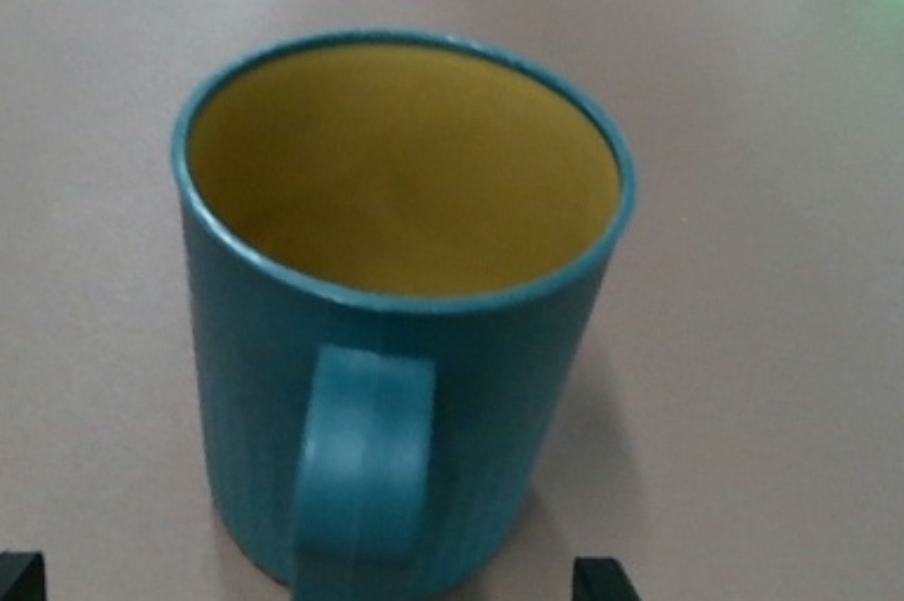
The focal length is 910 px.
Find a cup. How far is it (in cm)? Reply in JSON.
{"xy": [400, 313], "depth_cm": 13.0}
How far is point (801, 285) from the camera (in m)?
0.280
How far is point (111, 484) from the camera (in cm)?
20.6
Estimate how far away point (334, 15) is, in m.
0.392
